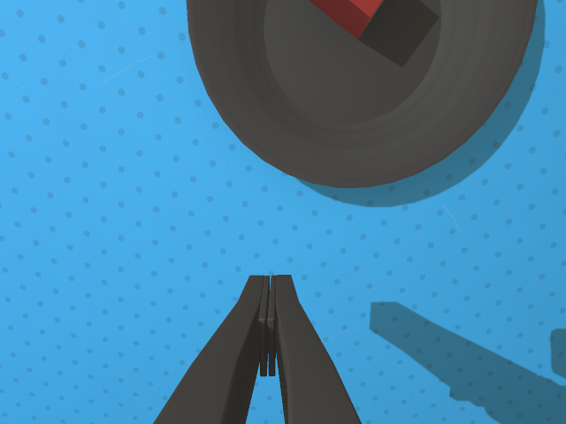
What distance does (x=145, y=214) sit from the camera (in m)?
0.184

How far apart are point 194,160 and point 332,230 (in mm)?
114

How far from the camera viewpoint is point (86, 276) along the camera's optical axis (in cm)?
19.4

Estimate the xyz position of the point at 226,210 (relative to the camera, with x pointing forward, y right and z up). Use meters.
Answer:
(0.183, -0.042, 0.001)

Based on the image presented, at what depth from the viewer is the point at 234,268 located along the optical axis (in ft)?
0.629

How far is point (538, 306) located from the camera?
196 mm

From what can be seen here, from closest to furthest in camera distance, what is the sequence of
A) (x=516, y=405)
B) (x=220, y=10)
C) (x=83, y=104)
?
(x=220, y=10) < (x=83, y=104) < (x=516, y=405)

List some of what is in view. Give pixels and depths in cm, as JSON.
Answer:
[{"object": "plate", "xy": [359, 86], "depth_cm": 16.1}]

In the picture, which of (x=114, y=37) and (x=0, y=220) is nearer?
(x=114, y=37)

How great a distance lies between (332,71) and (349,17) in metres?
0.029

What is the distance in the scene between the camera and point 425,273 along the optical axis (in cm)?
19.1

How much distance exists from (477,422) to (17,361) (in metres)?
0.408

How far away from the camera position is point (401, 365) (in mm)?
208

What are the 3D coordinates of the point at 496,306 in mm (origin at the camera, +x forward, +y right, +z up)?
(196, 172, -76)

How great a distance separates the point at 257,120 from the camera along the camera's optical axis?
155 mm

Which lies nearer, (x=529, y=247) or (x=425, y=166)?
(x=425, y=166)

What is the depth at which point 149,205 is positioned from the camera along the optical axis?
18.2 centimetres

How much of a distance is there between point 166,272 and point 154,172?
7.8 cm
